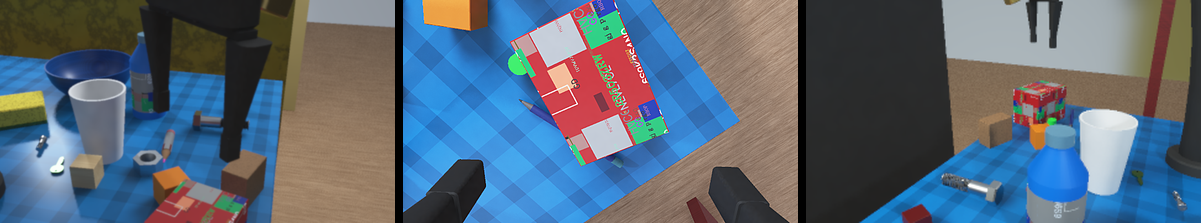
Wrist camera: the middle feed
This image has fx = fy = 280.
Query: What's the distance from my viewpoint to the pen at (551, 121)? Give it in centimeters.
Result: ~29.1 cm
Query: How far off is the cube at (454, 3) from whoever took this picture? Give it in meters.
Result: ~0.218 m
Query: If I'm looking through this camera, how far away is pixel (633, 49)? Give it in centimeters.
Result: ~18.6 cm
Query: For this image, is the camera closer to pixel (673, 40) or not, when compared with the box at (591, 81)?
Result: no
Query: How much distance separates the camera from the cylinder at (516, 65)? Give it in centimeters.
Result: ~24.7 cm
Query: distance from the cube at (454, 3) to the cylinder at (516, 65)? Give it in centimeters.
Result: ~6.8 cm
